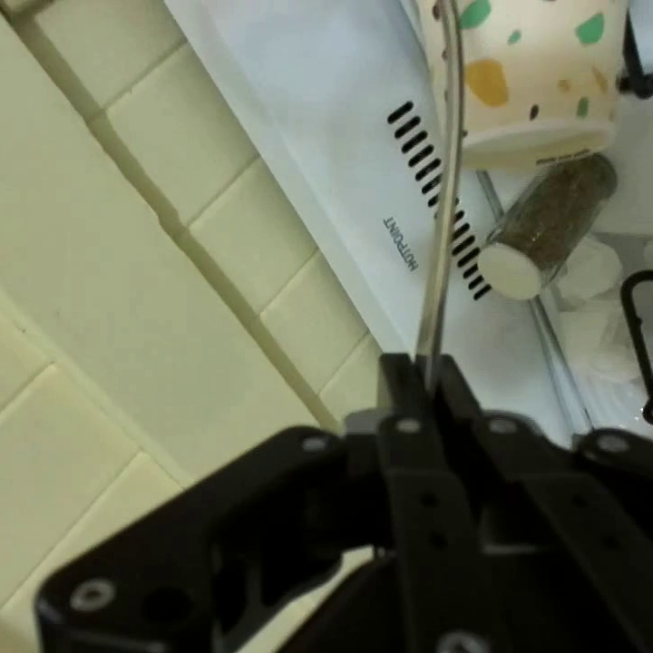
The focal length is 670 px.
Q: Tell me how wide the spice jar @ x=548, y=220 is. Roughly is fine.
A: 0.04 meters
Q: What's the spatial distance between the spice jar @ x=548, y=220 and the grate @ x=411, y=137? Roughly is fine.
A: 0.10 meters
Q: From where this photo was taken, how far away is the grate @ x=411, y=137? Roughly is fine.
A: 0.41 meters
